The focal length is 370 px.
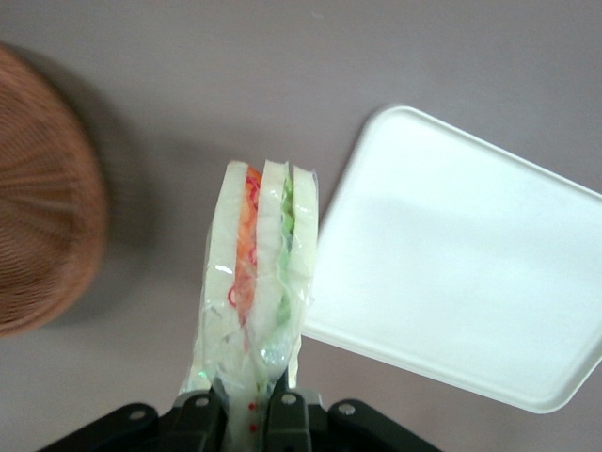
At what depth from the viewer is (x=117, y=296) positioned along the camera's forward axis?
1.345ft

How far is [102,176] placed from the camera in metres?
0.37

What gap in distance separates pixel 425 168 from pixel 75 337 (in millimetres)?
439

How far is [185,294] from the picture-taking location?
0.41 metres

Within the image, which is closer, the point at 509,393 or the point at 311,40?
the point at 311,40

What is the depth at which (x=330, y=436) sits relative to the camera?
105mm

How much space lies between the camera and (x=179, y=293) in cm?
41.1

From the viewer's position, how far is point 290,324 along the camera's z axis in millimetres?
134

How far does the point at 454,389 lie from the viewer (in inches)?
18.03

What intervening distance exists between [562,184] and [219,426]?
417mm

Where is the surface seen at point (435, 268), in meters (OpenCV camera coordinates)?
(0.148, 0.043, 0.406)

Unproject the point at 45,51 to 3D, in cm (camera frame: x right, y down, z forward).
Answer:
(-23.7, -16.5, 33.4)

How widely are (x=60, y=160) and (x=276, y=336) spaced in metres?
0.33

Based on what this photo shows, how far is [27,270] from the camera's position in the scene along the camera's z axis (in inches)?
15.08

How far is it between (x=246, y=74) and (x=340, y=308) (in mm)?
266

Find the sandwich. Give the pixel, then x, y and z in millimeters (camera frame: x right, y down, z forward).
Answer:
(259, 273), at (-16, 16, 135)

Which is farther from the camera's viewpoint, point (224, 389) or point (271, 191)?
point (271, 191)
